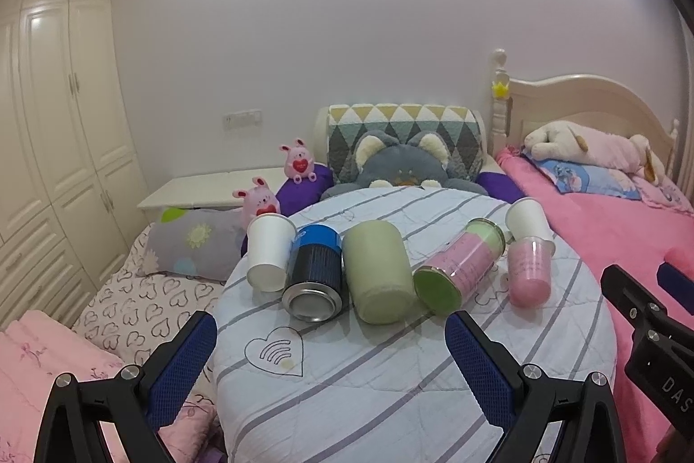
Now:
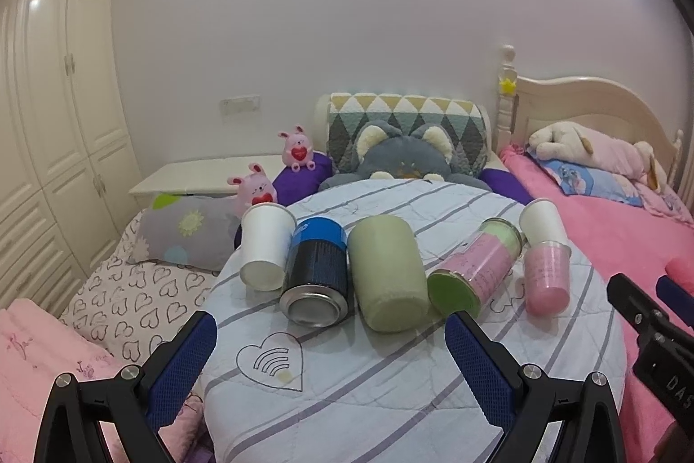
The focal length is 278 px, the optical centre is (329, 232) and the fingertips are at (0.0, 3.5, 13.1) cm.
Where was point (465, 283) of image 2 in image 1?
[446, 278]
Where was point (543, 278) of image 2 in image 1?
[524, 271]
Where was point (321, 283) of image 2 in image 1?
[318, 281]
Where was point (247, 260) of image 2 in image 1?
[252, 264]
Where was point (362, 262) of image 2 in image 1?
[354, 262]
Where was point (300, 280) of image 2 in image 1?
[299, 279]
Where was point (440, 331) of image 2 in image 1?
[428, 323]
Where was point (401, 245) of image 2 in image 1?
[389, 246]
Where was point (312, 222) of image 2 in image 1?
[310, 229]
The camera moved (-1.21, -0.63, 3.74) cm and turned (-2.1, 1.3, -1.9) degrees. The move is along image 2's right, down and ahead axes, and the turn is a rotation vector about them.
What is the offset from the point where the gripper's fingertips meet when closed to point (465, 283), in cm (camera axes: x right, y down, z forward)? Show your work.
Match in image 1: (446, 278)
Lens distortion: too large to triangulate
Depth by eye ≈ 22.5 cm
Right of the camera ≈ 12.2 cm
Down from the camera ≈ 4.6 cm
Offset = (right, down, depth) − fingertips = (12.2, 4.6, 22.5) − (0.0, 3.5, 13.1) = (12.2, 1.1, 9.4) cm
Between the fingers? no
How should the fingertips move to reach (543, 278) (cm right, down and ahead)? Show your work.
Match in image 1: (524, 271)
Lens distortion: too large to triangulate
Depth by eye ≈ 22.5 cm
Right of the camera ≈ 22.5 cm
Down from the camera ≈ 4.9 cm
Offset = (right, down, depth) − fingertips = (22.5, 4.9, 22.5) − (0.0, 3.5, 13.1) = (22.5, 1.4, 9.4) cm
Between the fingers? no
